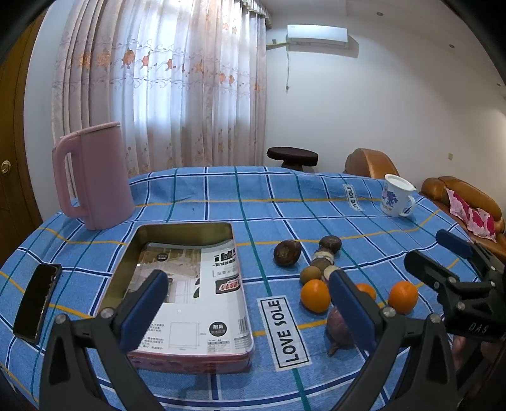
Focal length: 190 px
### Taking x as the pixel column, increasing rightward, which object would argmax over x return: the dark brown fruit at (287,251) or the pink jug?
the dark brown fruit

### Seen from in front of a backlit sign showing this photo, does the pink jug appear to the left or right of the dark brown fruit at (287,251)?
left

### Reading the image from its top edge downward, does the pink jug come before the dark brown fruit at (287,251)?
yes

